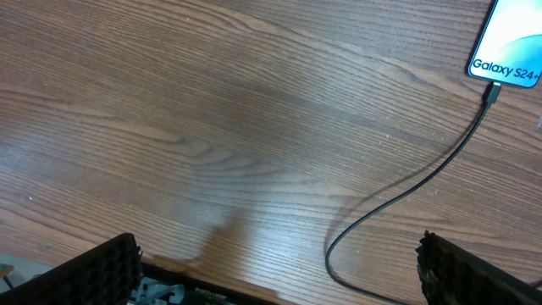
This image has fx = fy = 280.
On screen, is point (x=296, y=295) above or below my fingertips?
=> below
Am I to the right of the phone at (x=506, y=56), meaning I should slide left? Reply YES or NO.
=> NO
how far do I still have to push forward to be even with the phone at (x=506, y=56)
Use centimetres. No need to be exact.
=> 24 centimetres
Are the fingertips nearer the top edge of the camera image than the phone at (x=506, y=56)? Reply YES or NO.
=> NO
